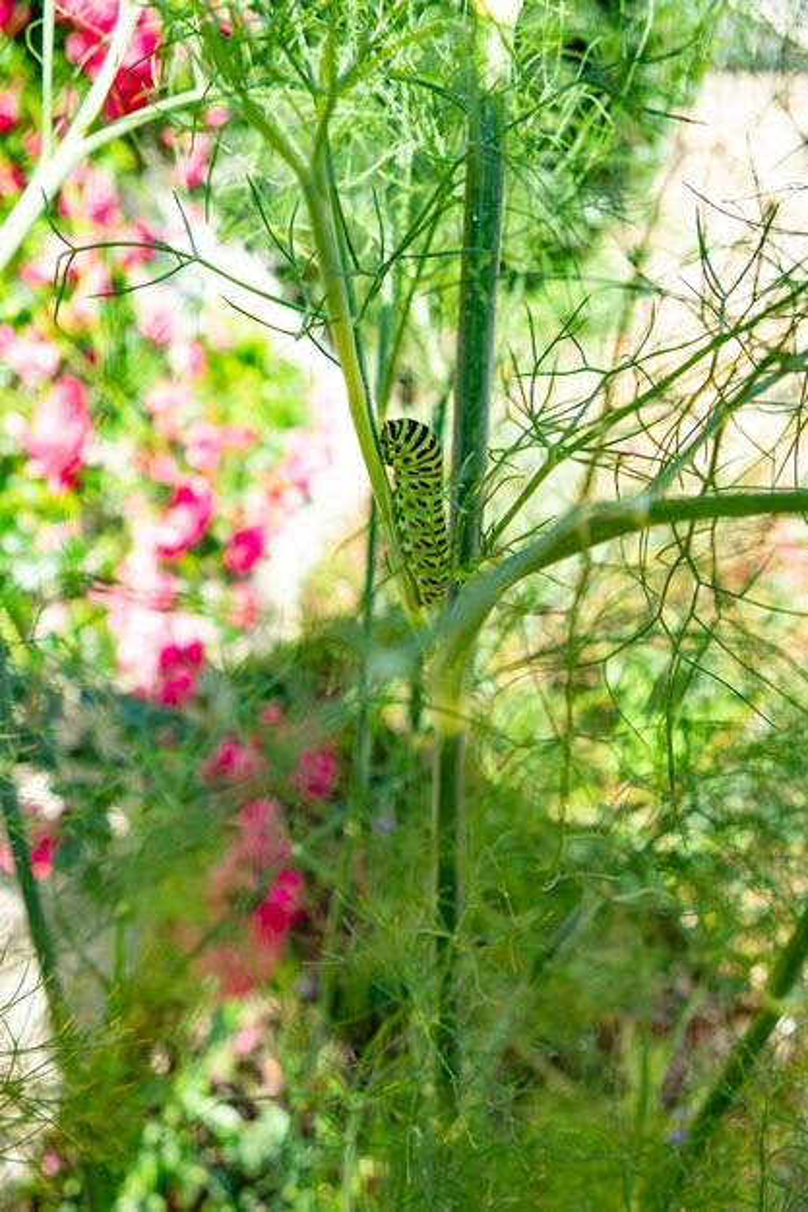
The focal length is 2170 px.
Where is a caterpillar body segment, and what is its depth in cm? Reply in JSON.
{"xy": [419, 504], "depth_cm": 42.7}
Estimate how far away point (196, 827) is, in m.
0.604
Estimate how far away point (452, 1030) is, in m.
0.503
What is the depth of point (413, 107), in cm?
48.5
